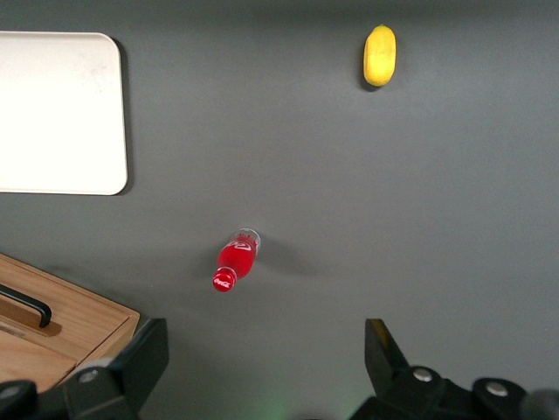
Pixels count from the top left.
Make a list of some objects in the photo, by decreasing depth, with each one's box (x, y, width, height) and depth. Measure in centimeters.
- white tray: [0, 32, 127, 163]; 59.0 cm
- wooden drawer box: [0, 255, 140, 137]; 56.2 cm
- yellow fruit: [363, 25, 33, 62]; 50.7 cm
- red coca-cola bottle: [213, 228, 47, 64]; 48.4 cm

